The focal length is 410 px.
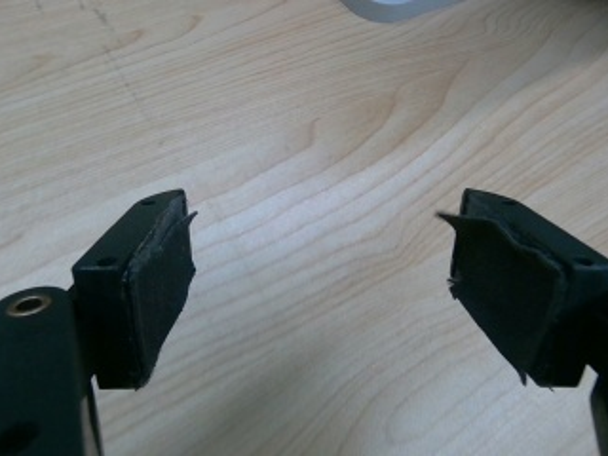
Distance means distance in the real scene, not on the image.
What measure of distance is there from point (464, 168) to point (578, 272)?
13.9 cm

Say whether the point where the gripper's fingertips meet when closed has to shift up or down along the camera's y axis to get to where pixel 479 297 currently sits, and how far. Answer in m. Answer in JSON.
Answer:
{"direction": "down", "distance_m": 0.020}

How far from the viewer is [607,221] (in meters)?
0.196

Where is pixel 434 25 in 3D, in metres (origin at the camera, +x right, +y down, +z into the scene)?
(0.081, -0.126, 0.257)

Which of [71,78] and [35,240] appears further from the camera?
[71,78]

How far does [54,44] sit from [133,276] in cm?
19.3

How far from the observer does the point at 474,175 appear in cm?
19.9

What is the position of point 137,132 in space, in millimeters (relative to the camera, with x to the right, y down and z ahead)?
(-75, -43, 184)

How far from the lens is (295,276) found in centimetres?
16.0

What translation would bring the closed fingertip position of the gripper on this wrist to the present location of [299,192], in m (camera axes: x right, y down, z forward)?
(-0.004, -0.011, 0.072)

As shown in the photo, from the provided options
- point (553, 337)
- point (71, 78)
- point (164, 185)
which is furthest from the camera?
point (71, 78)

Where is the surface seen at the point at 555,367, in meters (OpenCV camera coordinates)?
(0.047, 0.026, 0.077)

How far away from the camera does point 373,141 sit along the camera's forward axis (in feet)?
0.660

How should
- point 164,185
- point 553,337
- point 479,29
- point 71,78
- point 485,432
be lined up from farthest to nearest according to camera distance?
1. point 479,29
2. point 71,78
3. point 164,185
4. point 485,432
5. point 553,337

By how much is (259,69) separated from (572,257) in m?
0.182

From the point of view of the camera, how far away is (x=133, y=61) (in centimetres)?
20.6

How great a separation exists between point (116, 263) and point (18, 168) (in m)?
0.133

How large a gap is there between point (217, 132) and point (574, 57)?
0.229 metres

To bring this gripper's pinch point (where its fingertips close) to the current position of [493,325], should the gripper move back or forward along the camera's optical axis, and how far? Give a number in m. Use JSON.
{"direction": "back", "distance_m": 0.017}

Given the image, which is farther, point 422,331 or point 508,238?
point 422,331

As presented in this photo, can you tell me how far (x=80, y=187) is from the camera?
16.7cm

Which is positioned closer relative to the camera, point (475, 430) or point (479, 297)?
point (479, 297)

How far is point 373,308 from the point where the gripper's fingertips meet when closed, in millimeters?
66

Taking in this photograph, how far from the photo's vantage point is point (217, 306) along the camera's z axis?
150mm

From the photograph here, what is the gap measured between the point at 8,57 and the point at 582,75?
31.8cm

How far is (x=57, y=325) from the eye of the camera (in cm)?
6.4

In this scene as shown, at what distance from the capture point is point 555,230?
0.082 meters
